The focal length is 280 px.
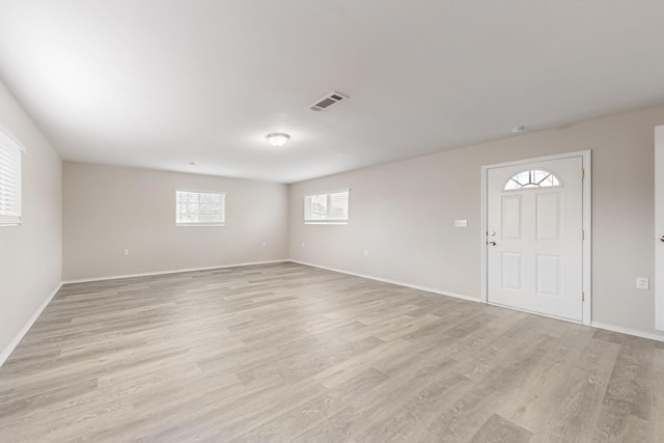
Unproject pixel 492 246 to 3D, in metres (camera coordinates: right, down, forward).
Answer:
(2.34, 0.36, 4.06)

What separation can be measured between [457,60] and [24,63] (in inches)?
127

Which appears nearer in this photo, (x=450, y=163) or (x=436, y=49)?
(x=436, y=49)

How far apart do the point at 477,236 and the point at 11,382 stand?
5.14 m

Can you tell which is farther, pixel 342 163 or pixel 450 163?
pixel 342 163

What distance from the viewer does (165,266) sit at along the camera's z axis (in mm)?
6402

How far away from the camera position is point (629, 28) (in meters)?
1.71

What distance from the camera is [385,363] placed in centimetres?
237

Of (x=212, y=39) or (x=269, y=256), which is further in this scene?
(x=269, y=256)

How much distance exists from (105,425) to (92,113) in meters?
3.05

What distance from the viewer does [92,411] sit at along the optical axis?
5.71 feet

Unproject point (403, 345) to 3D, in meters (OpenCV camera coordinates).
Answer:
(0.69, 1.21, 2.70)

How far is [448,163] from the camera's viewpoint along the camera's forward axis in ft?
15.0

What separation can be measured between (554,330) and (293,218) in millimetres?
6501

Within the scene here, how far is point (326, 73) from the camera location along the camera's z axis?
222 centimetres

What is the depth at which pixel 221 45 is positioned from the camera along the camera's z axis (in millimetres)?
1860

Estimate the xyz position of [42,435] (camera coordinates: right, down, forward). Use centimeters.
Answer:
(-160, 118, 154)

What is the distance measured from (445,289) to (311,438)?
3649 mm

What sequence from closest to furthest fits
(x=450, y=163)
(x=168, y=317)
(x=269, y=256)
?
(x=168, y=317) → (x=450, y=163) → (x=269, y=256)

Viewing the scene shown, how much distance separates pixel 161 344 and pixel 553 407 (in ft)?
10.6

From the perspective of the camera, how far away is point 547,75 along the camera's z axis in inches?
88.0

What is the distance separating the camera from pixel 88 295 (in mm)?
4434

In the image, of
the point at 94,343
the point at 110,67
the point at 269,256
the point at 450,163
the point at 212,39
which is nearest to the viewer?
the point at 212,39
